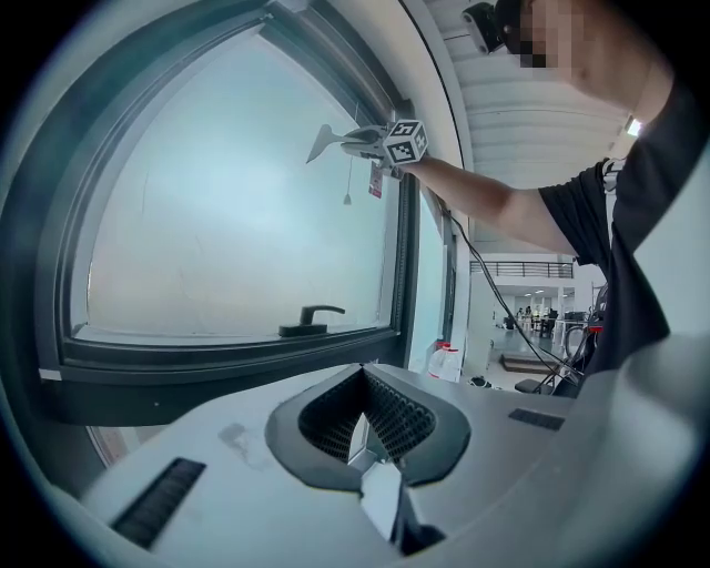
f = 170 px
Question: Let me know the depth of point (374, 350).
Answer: Approximately 52.5 centimetres

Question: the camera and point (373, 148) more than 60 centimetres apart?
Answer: No

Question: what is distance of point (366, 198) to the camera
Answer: Approximately 56.0 centimetres

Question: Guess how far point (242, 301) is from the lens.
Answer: Approximately 26.8 centimetres

